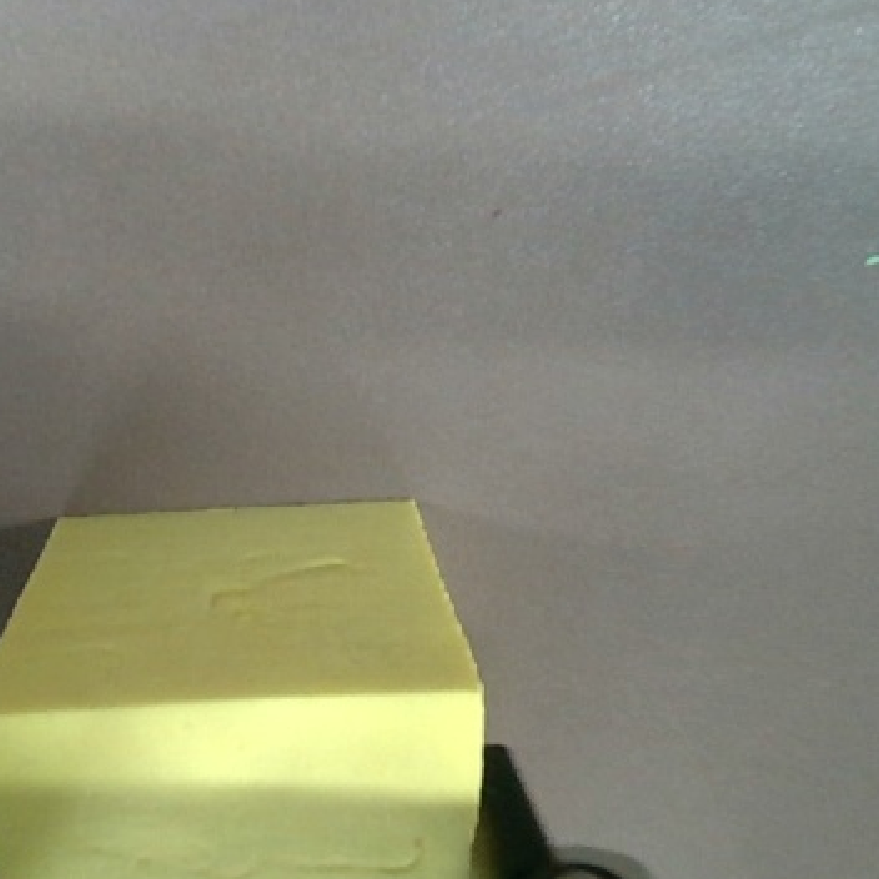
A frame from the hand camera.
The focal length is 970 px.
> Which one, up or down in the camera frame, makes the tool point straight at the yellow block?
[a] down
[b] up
[b]
